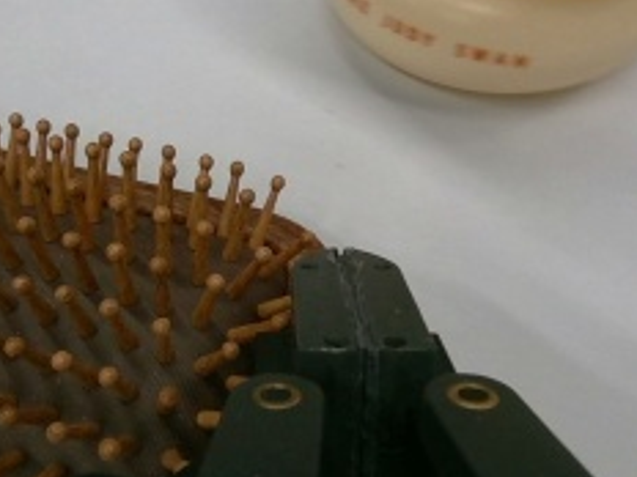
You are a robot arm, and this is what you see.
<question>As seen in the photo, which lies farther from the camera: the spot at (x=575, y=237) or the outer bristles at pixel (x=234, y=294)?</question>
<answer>spot at (x=575, y=237)</answer>
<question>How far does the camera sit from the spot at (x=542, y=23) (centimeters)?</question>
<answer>14.5</answer>
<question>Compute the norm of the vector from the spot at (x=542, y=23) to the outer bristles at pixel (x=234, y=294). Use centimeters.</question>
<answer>10.0</answer>
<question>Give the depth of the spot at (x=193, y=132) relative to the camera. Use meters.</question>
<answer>0.164</answer>
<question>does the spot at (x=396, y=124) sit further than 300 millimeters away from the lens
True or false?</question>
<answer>false</answer>
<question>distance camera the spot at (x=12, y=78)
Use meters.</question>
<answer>0.175</answer>
